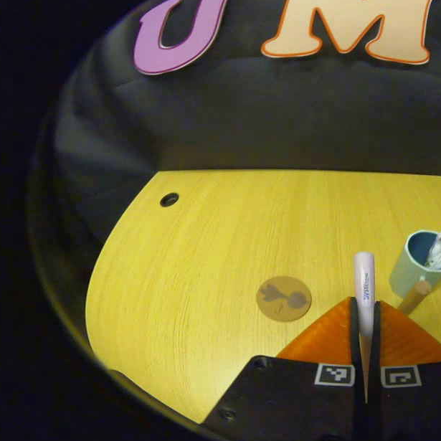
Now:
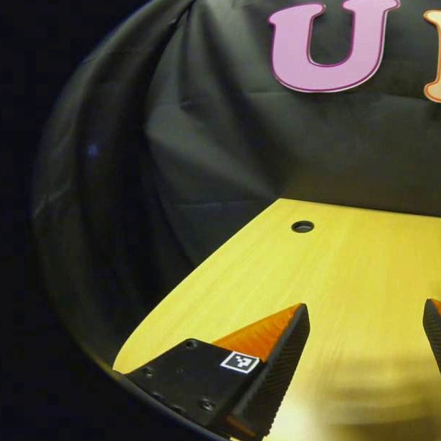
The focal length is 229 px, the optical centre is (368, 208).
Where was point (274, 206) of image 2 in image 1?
[151, 181]
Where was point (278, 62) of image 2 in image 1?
[138, 53]
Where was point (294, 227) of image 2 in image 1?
[163, 201]
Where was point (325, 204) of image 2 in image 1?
[195, 170]
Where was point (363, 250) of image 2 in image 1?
[211, 219]
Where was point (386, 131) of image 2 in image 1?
[229, 95]
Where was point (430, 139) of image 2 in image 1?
[275, 95]
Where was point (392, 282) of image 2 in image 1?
[228, 249]
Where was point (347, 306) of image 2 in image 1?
[190, 277]
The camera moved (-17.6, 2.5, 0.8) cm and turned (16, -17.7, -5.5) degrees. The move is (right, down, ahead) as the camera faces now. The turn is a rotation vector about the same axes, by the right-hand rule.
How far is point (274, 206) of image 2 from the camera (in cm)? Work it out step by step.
In image 1: (151, 181)
Lens distortion: too large to triangulate
Estimated depth ≈ 55.4 cm
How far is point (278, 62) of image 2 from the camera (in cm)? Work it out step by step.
In image 1: (138, 53)
Lens distortion: too large to triangulate
Estimated depth ≈ 39.1 cm
